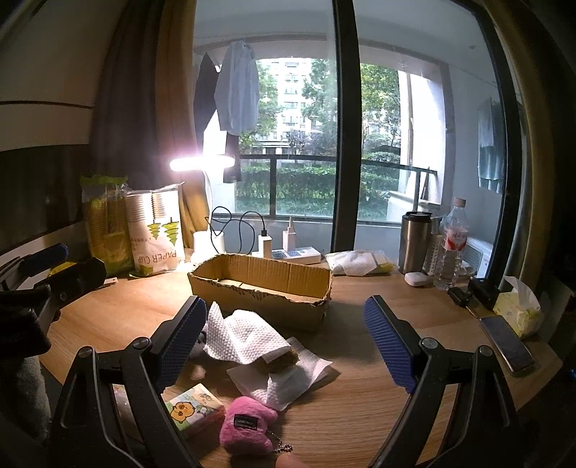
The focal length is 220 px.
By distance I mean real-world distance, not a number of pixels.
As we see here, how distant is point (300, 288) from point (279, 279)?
48 mm

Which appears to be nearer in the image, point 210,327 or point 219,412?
point 219,412

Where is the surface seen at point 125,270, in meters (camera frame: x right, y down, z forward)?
(-0.430, 0.094, 0.481)

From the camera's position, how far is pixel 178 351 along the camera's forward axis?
76mm

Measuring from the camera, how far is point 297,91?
26.13 inches

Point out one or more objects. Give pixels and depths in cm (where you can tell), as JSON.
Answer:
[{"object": "pink plush keychain", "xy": [248, 425]}, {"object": "green tissue pack", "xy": [196, 405], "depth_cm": 17.5}, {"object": "open cardboard box", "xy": [263, 292]}, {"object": "steel tumbler", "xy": [416, 243], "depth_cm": 51.0}, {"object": "white paper towel", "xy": [245, 337], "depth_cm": 28.2}]

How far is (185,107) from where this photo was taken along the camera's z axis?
51.4 cm

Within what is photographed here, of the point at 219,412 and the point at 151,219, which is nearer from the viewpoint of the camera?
the point at 219,412

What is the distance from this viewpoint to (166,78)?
1.505 ft

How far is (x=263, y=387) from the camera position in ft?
0.739

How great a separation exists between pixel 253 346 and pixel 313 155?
641mm

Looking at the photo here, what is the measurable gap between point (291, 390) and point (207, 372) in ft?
0.384

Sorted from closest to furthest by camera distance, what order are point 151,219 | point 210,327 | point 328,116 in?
point 210,327 < point 151,219 < point 328,116

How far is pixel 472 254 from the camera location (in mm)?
1572

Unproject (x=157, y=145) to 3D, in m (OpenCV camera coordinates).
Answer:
(-0.379, -0.266, 0.539)

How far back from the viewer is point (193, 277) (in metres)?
0.382

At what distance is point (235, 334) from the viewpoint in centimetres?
29.2

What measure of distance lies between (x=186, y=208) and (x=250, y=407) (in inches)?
23.36
